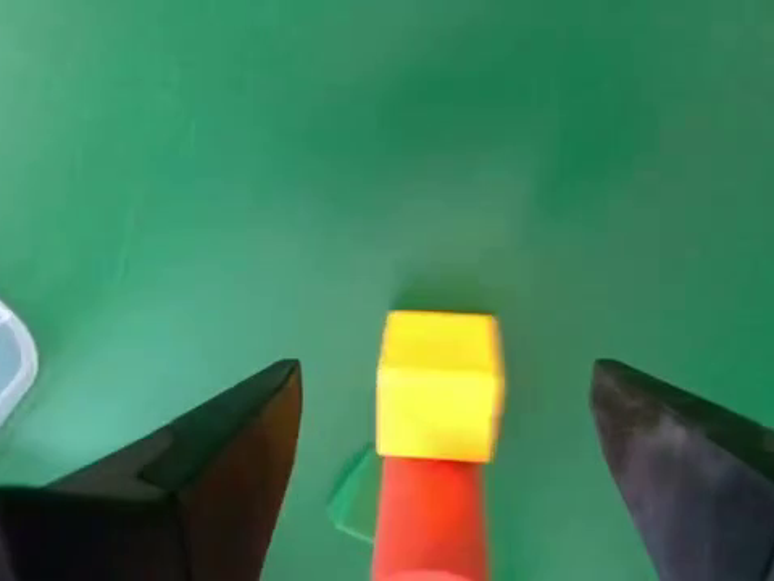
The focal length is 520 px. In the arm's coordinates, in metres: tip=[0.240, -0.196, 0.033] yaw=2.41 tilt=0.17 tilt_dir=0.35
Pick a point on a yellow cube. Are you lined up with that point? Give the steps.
Yellow cube: at (439, 384)
Spot straight below the gripper: (453, 293)
Offset right in the picture: about -0.003 m
Offset up in the picture: about -0.008 m
Picture right, in the arm's axes = (cos(yaw), sin(yaw)) = (cos(2.41), sin(2.41)) = (-0.744, 0.668)
Picture up, in the arm's axes = (-sin(yaw), cos(yaw)) = (-0.668, -0.744)
Move = offset right * picture right + offset up * picture up = -0.003 * (-0.744, 0.668) + (-0.008) * (-0.668, -0.744) = (0.008, 0.004) m
New position = tip + move = (0.240, -0.196) + (0.008, 0.004) = (0.248, -0.192) m
Length of the move = sqrt(0.008^2 + 0.004^2) = 0.009 m
Lined up (within 0.02 m)? 0.009 < 0.02, so yes
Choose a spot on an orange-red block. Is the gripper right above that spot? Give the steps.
Orange-red block: at (431, 520)
Spot straight below the gripper: (453, 293)
Offset right in the picture: about -0.005 m
Offset up in the picture: about -0.032 m
Picture right, in the arm's axes = (cos(yaw), sin(yaw)) = (cos(2.41), sin(2.41)) = (-0.744, 0.668)
Picture up, in the arm's axes = (-sin(yaw), cos(yaw)) = (-0.668, -0.744)
Move = offset right * picture right + offset up * picture up = -0.005 * (-0.744, 0.668) + (-0.032) * (-0.668, -0.744) = (0.025, 0.020) m
New position = tip + move = (0.240, -0.196) + (0.025, 0.020) = (0.265, -0.176) m
Length of the move = sqrt(0.025^2 + 0.020^2) = 0.032 m
Lined up (within 0.02 m)? 0.032 >= 0.02, so no
